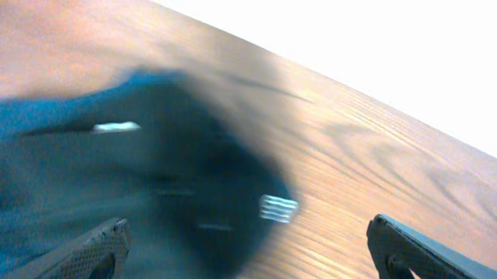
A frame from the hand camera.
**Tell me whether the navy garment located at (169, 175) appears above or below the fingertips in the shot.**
Above.

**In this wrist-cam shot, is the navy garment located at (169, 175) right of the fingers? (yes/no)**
No.

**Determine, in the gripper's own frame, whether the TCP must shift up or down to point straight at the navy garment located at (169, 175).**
Down.

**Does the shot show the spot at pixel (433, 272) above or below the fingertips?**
Below.

